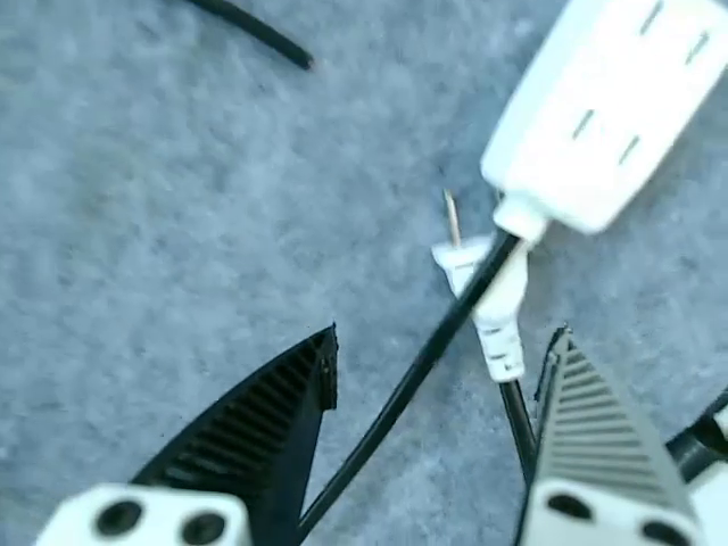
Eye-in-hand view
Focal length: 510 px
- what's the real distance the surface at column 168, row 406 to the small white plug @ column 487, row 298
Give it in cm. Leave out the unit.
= 10.3
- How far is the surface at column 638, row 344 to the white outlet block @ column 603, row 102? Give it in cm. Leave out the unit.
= 7.9
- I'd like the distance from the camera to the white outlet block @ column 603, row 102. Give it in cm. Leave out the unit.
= 10.6
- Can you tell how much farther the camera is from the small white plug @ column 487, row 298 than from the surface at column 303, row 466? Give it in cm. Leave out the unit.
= 2.3
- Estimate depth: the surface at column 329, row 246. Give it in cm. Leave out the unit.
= 13.7
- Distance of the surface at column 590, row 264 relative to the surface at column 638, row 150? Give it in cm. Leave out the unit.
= 3.9
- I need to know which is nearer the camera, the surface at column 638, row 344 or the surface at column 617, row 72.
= surface at column 617, row 72
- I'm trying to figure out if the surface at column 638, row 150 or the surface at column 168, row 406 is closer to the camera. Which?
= surface at column 638, row 150
